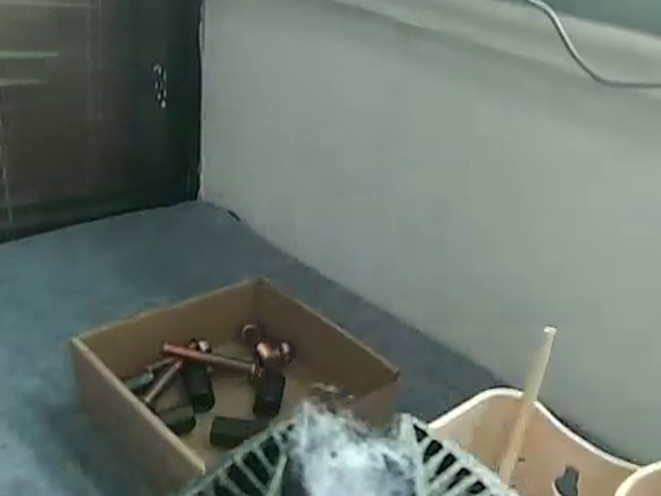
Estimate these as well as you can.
- deeper object, pixel x=261, y=37 vs pixel x=472, y=239: pixel x=261, y=37
- range to pixel x=484, y=48: 0.499 meters
- pixel x=167, y=404 depth estimate: 0.480 meters
- camera range to pixel x=306, y=13: 0.615 meters
- closer: pixel x=428, y=133 or pixel x=112, y=397: pixel x=112, y=397
